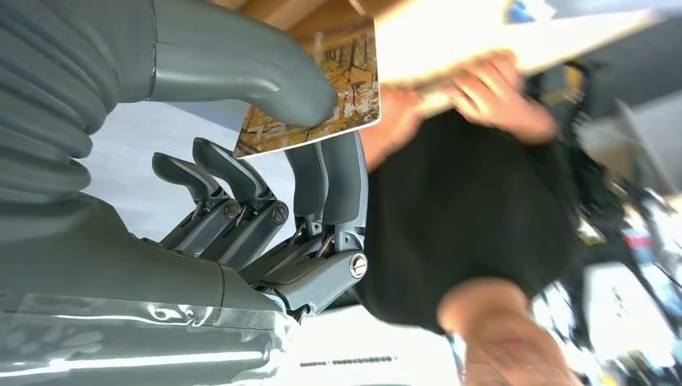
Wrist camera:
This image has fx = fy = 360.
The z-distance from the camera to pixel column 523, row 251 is 55 cm.
